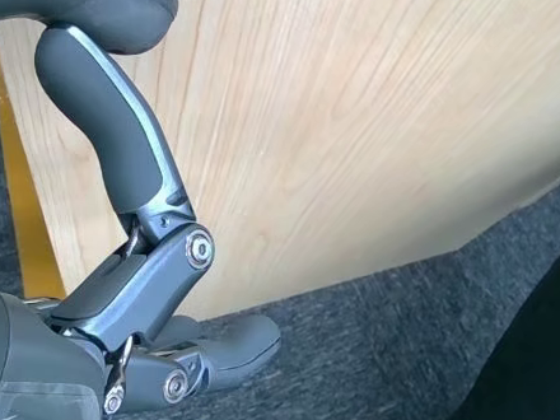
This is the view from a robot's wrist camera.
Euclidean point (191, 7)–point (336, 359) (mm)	597
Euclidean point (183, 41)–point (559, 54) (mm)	242
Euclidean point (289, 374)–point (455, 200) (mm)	292
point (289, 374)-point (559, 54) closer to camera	point (559, 54)
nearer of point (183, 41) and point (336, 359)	point (183, 41)
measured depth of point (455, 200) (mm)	583
